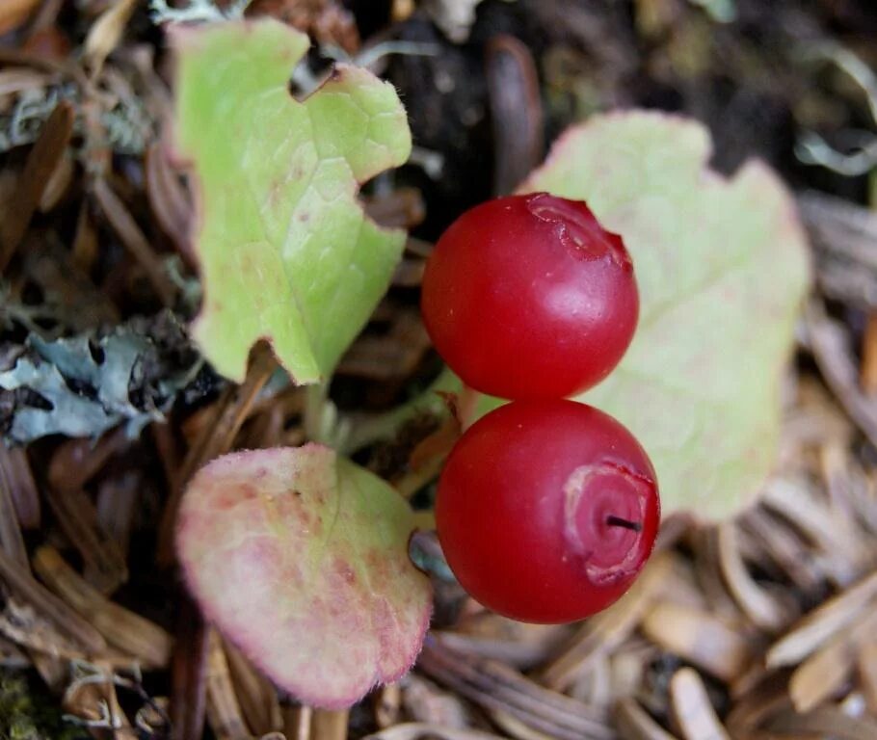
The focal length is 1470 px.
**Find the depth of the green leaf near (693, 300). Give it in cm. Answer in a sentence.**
That's 7.4 centimetres.

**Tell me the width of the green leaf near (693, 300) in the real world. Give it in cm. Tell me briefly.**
roughly 1.3 centimetres

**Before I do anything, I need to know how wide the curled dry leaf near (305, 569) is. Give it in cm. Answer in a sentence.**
I'd say 1.1 centimetres.

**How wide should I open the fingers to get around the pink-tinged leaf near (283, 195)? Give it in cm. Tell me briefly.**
The pink-tinged leaf near (283, 195): about 0.8 centimetres.

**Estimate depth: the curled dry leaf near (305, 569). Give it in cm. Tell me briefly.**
Roughly 5.6 centimetres.

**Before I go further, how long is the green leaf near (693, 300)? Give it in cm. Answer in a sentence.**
My estimate is 2.0 centimetres.

